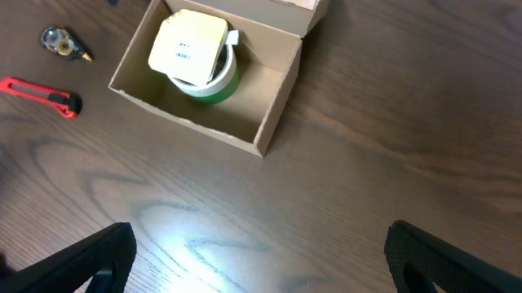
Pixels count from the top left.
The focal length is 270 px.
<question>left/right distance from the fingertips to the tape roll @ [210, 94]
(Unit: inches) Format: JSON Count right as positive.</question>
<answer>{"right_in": -2.5}</answer>
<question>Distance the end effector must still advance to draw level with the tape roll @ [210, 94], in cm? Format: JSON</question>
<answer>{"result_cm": 26.4}</answer>
